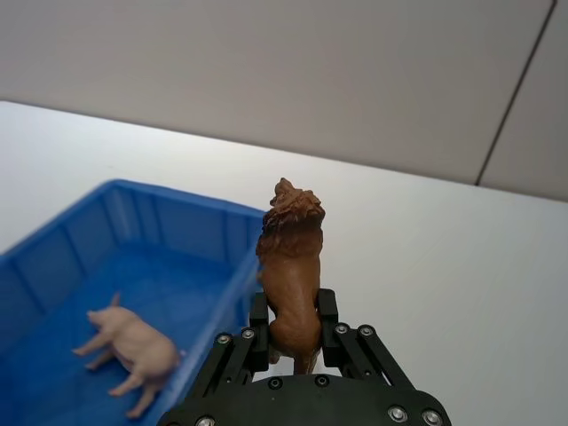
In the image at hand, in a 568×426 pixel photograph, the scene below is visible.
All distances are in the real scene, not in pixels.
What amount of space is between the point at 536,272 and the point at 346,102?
1.017ft

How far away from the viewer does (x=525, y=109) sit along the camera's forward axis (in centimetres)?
43.2

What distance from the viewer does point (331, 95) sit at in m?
0.50

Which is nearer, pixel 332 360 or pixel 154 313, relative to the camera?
pixel 332 360

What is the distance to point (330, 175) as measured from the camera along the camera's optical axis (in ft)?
1.65

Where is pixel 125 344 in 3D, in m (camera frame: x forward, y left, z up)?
(0.246, 0.111, -0.093)

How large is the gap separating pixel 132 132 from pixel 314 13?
351 mm

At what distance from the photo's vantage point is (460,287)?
0.34m

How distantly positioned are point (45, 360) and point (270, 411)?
24.5cm

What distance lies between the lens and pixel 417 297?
330 mm

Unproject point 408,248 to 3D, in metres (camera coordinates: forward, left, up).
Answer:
(0.385, -0.139, -0.039)

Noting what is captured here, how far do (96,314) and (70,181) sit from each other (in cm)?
27.2

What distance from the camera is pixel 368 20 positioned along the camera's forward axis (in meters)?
0.43

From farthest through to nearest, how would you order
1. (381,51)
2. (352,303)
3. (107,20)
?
(107,20), (381,51), (352,303)

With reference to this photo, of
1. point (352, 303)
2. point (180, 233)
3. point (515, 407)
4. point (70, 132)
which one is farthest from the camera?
point (70, 132)

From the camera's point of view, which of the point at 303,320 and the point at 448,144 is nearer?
the point at 303,320

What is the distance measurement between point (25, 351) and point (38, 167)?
0.32 metres

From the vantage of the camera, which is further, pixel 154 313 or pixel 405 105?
pixel 405 105

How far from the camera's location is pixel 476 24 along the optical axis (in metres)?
0.40

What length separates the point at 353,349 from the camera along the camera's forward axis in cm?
13.7

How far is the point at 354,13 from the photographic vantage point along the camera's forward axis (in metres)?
0.43

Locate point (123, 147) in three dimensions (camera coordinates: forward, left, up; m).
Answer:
(0.549, 0.250, 0.104)

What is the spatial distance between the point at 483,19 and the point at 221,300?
0.42 meters
